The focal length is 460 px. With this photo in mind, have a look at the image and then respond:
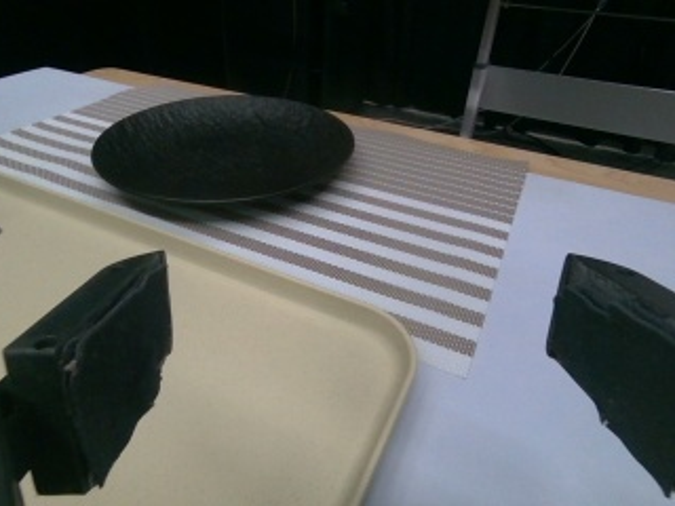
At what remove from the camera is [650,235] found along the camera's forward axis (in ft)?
1.075

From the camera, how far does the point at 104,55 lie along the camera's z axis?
4.090 ft

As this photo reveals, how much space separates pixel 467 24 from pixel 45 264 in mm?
2044

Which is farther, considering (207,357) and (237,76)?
(237,76)

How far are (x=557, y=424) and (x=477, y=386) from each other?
0.035 m

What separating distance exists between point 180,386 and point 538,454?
6.06 inches

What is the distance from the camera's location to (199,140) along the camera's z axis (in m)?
0.397

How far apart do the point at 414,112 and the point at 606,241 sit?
2023 mm

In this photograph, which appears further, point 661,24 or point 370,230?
point 661,24

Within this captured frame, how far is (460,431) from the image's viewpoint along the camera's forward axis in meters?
0.197

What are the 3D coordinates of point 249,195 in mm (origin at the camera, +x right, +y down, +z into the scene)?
(-60, -40, 310)

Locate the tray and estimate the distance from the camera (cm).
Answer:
[290,348], 22.2 cm

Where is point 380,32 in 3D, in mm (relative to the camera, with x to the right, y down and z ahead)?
(192, -989, 2061)

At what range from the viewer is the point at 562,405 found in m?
0.209

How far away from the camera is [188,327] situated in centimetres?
22.9

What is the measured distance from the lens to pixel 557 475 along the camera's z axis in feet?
0.600

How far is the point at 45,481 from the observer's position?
6.2cm

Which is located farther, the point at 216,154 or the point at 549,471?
the point at 216,154

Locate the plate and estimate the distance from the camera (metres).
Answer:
[220, 148], 0.387 metres
